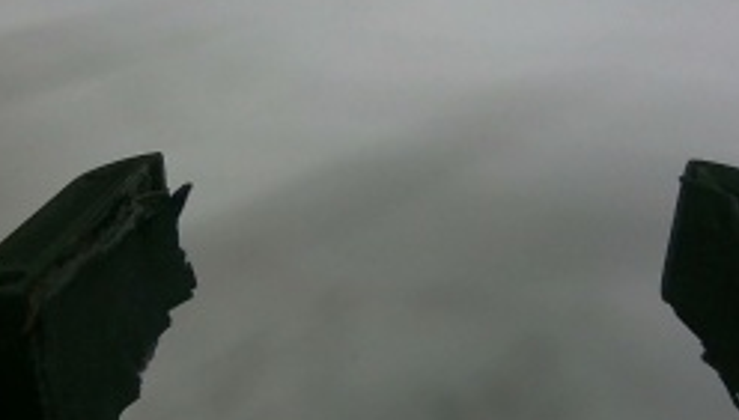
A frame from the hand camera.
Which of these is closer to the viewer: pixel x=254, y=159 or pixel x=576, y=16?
pixel x=254, y=159
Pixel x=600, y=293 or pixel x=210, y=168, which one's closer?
pixel x=600, y=293
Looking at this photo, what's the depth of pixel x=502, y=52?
about 0.345 m
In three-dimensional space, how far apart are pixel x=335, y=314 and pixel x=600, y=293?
about 0.092 m
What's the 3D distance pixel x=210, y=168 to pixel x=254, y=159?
about 0.018 m
